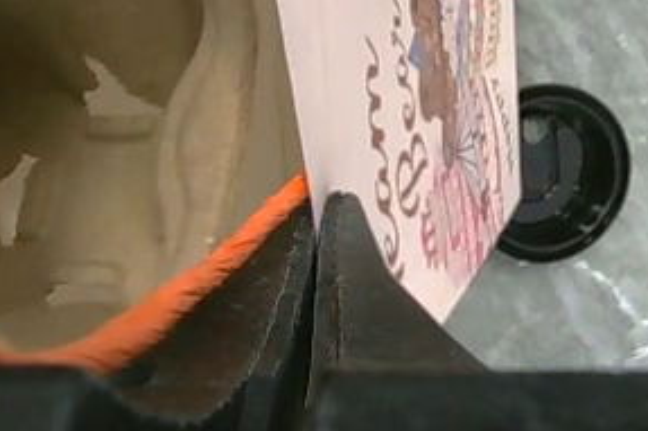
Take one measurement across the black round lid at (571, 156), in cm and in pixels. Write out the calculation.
Actual size ≈ 8.5 cm
Opposite edges: (556, 258), (581, 90)
Size in the image = √((581 - 556)² + (258 - 90)²) = 170 px
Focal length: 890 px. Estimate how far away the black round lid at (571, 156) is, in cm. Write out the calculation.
Depth = focal length · actual size / size in the image = 890 · 8.5 / 170 = 44.5 cm
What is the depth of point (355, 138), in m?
0.157
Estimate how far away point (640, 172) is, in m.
0.478
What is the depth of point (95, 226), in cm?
20.6
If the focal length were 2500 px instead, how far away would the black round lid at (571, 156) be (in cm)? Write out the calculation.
Depth = focal length · actual size / size in the image = 2500 · 8.5 / 170 = 125.0 cm
